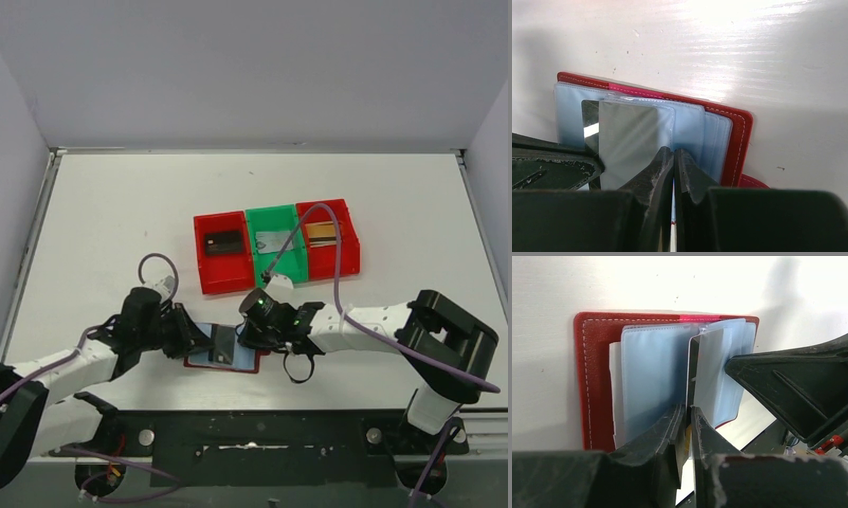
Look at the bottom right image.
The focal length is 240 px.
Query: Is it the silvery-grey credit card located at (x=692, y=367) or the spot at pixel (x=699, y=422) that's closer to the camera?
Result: The spot at pixel (x=699, y=422) is nearer.
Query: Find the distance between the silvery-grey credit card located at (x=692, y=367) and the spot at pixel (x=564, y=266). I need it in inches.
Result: I get 3.3 inches.
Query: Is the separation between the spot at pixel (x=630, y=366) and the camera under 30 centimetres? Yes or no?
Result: yes
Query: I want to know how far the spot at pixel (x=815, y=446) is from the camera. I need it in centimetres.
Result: Roughly 16.2 centimetres.
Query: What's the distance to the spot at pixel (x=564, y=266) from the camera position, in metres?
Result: It's 0.094 metres away.
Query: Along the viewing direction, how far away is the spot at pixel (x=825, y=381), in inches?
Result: 6.1 inches, roughly.
